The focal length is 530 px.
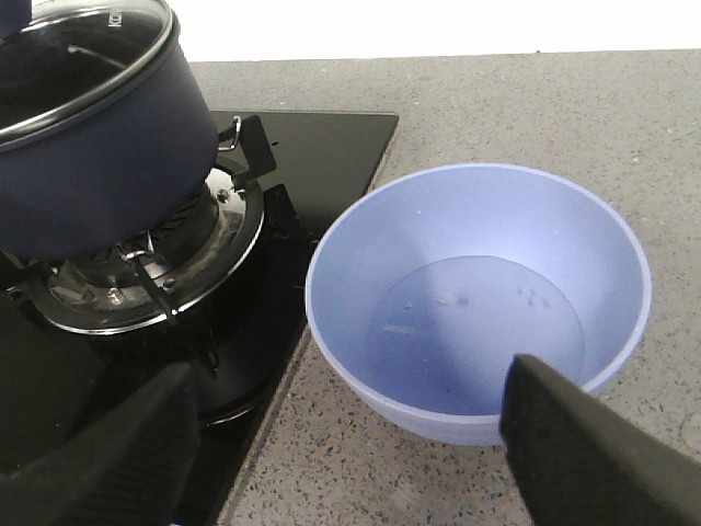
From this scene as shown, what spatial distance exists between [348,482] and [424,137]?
0.918ft

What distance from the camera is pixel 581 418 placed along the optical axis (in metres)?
0.086

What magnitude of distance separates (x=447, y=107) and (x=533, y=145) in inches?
3.54

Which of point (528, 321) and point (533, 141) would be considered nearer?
point (528, 321)

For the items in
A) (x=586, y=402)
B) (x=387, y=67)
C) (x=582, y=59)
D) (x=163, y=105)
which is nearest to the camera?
(x=586, y=402)

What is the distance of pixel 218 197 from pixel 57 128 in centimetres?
16.1

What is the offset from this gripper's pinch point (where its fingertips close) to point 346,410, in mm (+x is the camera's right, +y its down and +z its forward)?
(-5, 53, 170)

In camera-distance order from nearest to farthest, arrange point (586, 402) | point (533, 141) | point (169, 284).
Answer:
point (586, 402) → point (169, 284) → point (533, 141)

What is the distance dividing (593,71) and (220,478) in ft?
1.371

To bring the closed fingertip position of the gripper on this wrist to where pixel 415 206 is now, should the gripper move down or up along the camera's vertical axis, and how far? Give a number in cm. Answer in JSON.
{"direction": "up", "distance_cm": 5.9}

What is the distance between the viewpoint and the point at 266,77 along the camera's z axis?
0.563 meters

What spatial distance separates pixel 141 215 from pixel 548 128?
30.1cm

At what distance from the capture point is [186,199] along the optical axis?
1.077ft

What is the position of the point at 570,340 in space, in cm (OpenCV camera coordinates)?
(10.6, 4.4, 26.6)

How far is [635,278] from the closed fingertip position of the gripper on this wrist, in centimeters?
16.1

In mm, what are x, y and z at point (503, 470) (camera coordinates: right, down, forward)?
(69, 102, 251)

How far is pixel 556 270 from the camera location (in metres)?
0.285

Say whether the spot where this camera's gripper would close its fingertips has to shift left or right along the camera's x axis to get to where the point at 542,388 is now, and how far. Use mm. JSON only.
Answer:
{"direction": "right", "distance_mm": 33}

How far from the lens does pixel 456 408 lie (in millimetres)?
265

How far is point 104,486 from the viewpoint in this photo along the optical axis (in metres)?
0.074

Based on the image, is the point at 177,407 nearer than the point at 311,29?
Yes

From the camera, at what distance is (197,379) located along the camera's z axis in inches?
12.45

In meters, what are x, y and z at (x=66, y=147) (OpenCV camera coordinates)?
(-0.141, -0.051, 0.264)

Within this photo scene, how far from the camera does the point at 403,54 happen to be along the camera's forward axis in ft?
1.763

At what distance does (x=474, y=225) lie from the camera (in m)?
0.316

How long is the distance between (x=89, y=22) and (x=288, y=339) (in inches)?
8.58
